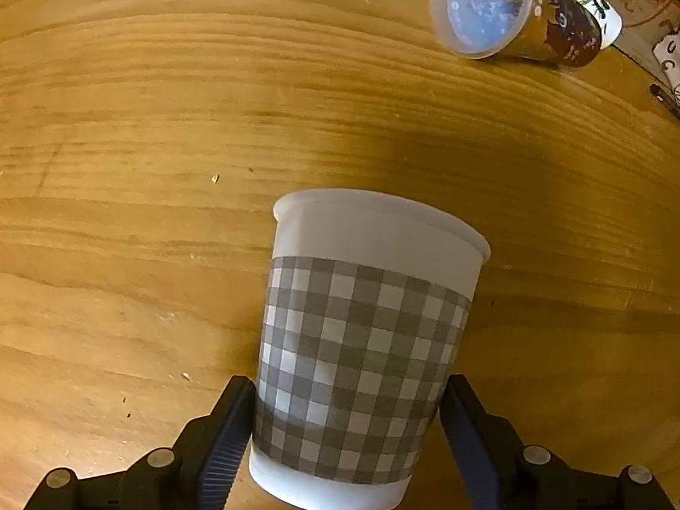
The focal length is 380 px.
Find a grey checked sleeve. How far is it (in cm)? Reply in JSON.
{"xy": [365, 361], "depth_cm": 8.9}
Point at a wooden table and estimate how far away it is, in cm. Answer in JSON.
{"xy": [100, 185], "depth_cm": 14.7}
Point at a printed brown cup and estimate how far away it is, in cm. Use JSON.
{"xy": [519, 8], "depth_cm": 14.7}
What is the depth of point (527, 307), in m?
0.169
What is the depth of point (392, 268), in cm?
8.8
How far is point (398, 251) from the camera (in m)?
0.088
